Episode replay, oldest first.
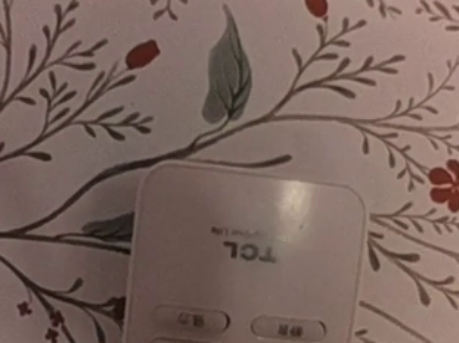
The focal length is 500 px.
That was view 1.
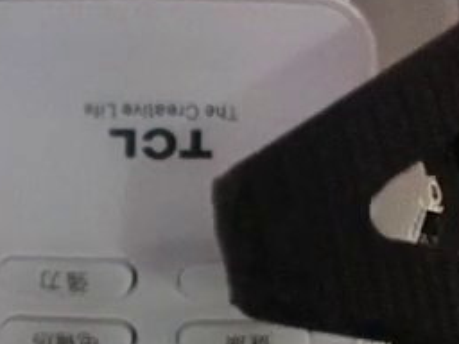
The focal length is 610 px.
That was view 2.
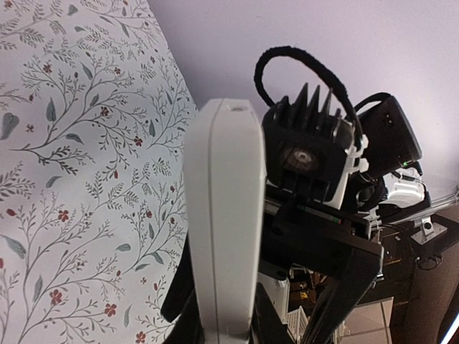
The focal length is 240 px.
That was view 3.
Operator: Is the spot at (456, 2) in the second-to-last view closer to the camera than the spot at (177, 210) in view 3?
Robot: No.
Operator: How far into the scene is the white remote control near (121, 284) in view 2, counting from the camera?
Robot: About 72 mm.
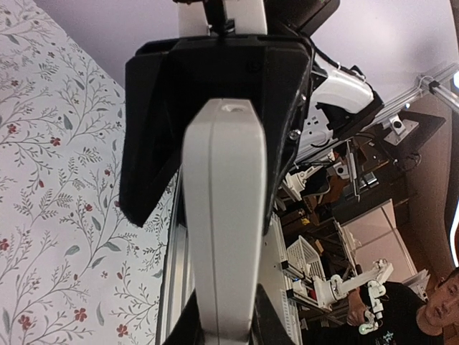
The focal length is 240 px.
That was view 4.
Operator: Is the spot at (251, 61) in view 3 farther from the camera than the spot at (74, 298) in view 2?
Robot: Yes.
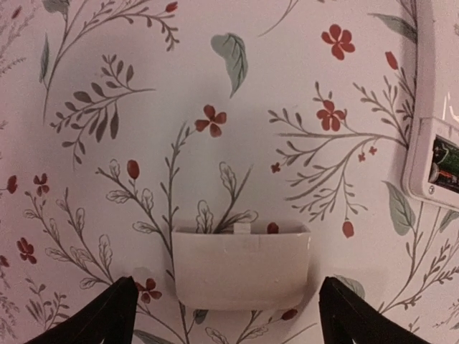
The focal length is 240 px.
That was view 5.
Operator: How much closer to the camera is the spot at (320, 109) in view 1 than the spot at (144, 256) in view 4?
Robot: 228 mm.
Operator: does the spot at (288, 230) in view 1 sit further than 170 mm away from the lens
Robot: No.
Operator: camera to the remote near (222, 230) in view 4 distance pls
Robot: About 50 mm.
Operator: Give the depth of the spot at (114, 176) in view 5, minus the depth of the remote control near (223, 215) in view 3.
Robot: 51 mm.
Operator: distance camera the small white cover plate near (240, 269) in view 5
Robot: About 90 mm.
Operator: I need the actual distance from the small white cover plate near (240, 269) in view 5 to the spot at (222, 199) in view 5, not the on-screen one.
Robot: About 29 mm.
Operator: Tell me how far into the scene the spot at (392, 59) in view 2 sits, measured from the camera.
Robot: About 523 mm.
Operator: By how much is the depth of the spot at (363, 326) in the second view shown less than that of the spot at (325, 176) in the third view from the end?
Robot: 41 mm.
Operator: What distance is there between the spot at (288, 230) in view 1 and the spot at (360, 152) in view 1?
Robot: About 33 mm.
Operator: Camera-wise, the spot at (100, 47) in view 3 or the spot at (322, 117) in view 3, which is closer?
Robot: The spot at (322, 117) in view 3.
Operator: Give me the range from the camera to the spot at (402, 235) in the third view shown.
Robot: About 709 mm.
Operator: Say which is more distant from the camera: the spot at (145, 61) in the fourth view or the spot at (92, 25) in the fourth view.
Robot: The spot at (92, 25) in the fourth view.
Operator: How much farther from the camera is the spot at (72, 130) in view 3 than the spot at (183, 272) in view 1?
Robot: 144 mm.
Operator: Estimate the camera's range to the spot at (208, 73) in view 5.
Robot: About 95 mm.
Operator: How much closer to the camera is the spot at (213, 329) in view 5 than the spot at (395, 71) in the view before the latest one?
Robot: 485 mm.
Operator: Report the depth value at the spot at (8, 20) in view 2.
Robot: About 69 mm.
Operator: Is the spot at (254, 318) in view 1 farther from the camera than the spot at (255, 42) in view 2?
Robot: Yes.
